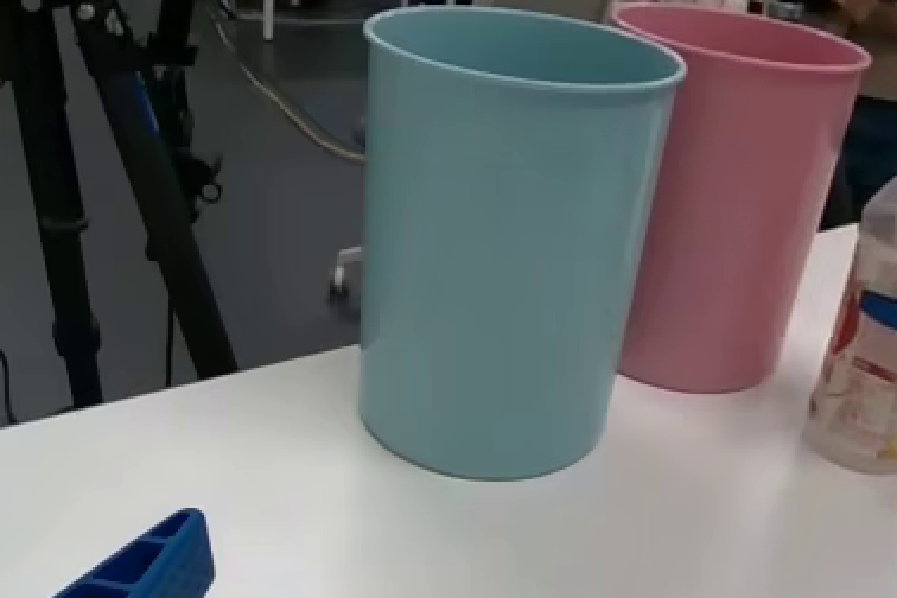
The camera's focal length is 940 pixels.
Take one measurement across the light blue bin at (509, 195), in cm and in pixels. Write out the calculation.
Physical span ~ 25.2 cm
Edges: (518, 478), (524, 13)
Apparent span = sqrt((524 - 518)**2 + (478 - 13)**2) = 465 px
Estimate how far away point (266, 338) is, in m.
2.160
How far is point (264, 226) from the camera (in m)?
2.702
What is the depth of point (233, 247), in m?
2.544
